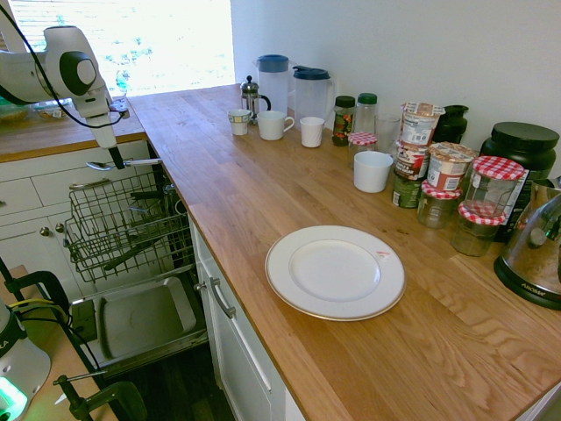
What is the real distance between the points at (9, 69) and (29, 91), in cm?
4.8
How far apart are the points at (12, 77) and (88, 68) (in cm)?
13.8
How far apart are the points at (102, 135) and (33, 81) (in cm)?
16.4
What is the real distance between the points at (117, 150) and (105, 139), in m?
0.106
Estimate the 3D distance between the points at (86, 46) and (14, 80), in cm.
16.6
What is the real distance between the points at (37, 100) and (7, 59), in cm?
8.5
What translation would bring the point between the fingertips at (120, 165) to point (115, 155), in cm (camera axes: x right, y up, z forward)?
0.2, 2.1, -3.5
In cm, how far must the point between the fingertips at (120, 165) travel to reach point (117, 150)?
5.6
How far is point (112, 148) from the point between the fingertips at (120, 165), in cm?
6.3
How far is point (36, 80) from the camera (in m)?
0.669
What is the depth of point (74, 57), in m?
0.685
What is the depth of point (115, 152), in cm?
90.2
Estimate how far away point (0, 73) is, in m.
0.652
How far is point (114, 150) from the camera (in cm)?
89.8
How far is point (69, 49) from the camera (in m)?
0.696
